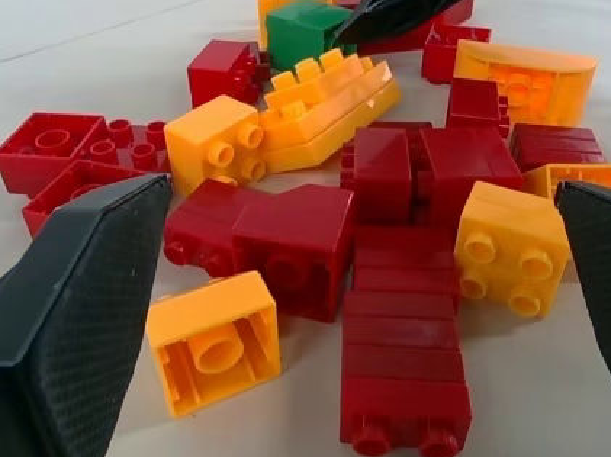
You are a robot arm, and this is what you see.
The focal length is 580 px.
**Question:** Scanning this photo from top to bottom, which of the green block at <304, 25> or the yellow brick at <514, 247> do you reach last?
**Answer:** the yellow brick

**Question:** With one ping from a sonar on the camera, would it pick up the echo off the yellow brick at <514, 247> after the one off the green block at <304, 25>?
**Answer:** no

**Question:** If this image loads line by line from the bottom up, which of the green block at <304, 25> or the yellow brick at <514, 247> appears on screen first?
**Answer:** the yellow brick

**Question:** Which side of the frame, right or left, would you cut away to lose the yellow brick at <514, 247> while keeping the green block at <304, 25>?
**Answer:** right

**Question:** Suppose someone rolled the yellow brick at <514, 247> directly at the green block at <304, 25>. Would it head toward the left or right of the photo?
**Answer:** left

